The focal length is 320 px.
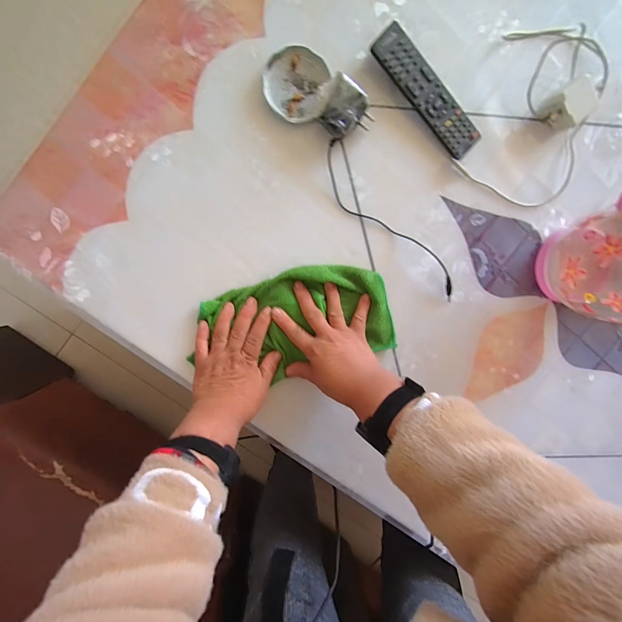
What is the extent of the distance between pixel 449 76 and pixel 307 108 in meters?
0.19

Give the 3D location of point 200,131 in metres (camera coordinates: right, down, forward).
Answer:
(-0.133, -0.217, 0.380)

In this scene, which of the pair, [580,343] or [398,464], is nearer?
[398,464]

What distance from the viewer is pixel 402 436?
0.890 ft

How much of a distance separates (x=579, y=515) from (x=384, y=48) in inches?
18.52

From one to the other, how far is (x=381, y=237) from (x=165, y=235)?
0.28 metres

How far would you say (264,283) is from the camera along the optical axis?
398 mm

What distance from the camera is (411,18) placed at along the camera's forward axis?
1.267 feet

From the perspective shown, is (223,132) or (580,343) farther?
(580,343)

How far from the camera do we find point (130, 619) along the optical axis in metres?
0.19

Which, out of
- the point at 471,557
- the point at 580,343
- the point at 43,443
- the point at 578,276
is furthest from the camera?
the point at 43,443

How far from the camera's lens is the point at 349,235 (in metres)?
0.42

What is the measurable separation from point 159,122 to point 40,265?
22.8 cm

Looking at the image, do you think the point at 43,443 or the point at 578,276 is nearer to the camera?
the point at 578,276

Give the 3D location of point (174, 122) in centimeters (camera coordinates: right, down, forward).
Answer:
(-16.3, -22.5, 37.6)

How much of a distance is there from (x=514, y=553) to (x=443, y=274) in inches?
12.20

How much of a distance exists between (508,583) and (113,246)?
48.7 cm

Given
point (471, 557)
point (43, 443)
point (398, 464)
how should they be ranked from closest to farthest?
point (471, 557)
point (398, 464)
point (43, 443)

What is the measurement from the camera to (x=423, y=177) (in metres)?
0.41

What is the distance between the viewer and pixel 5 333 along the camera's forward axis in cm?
78.2

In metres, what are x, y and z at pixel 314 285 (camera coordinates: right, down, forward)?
(0.005, -0.033, 0.409)

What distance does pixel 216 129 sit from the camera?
0.38 metres

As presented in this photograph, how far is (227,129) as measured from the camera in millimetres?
383
